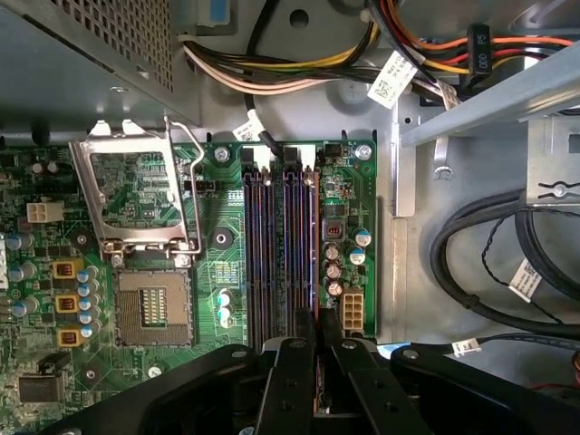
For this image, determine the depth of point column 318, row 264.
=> 18.0 centimeters
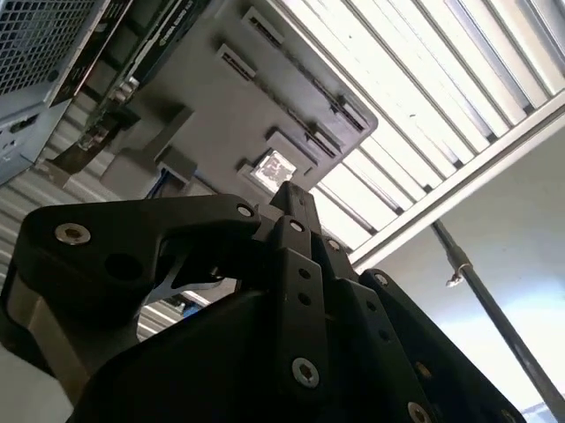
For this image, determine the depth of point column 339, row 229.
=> 41.9 centimeters
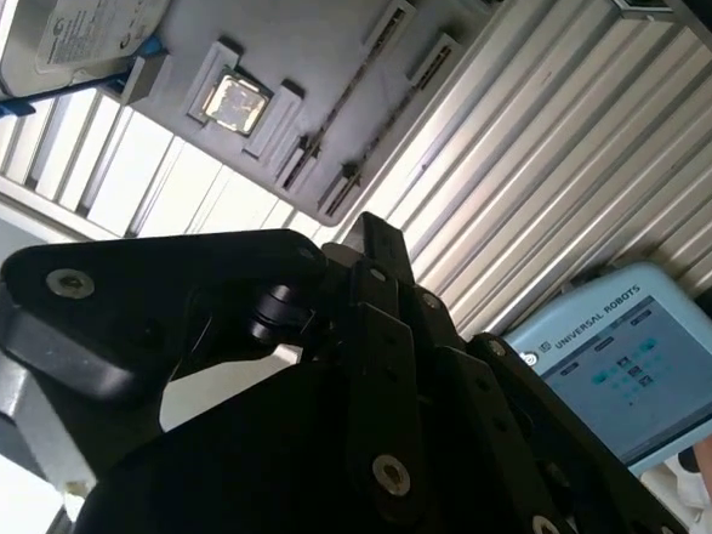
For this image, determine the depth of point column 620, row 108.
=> 33.5 centimeters
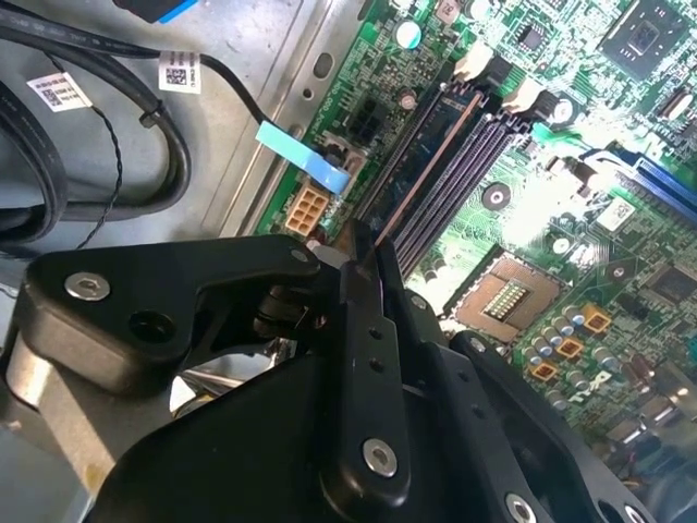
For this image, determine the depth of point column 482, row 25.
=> 14.5 centimeters
